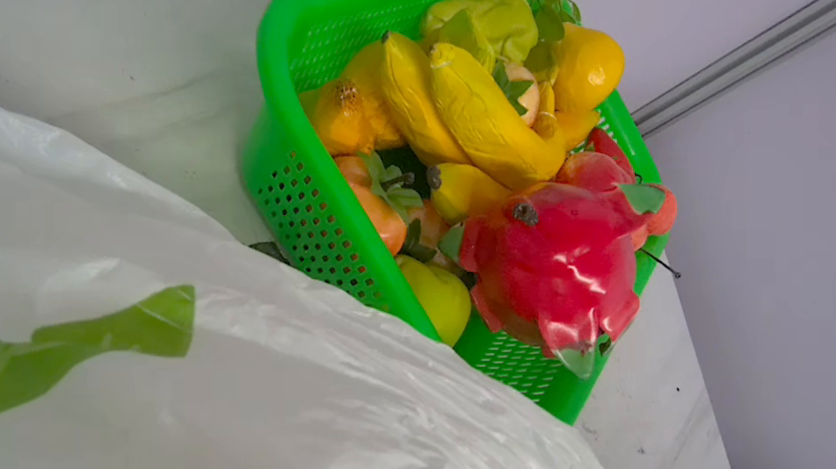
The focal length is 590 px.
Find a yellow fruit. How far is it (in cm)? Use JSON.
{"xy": [589, 56], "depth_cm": 45.9}
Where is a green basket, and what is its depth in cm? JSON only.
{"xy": [331, 12], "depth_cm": 32.4}
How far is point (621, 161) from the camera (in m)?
0.513
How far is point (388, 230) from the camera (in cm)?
31.8
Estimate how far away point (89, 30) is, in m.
0.331
